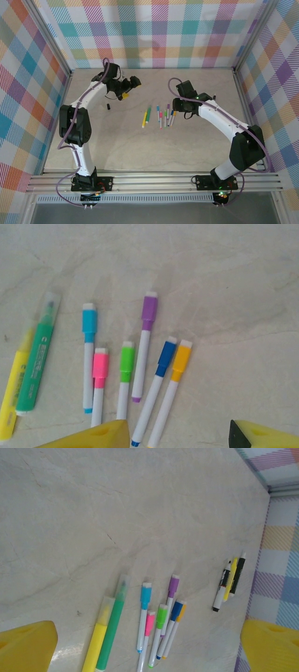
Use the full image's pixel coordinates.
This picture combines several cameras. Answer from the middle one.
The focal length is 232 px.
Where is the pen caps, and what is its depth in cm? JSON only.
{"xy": [150, 310], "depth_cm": 23.3}
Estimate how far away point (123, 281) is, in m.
0.251
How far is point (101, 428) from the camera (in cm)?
8.1
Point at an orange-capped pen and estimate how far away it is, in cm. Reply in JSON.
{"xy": [168, 397], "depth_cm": 22.3}
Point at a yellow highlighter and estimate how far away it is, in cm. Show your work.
Position in the image: (8, 397)
Edge pixels: (1, 441), (29, 328)
Size in pixels = √((29 - 1)² + (441 - 328)²) = 116 px
True size ≈ 12.1 cm
Distance from the camera = focal length · true size / size in pixels = 232 · 12.1 / 116 = 24.2 cm
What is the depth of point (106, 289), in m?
0.252
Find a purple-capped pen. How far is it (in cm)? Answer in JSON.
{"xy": [142, 350], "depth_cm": 23.1}
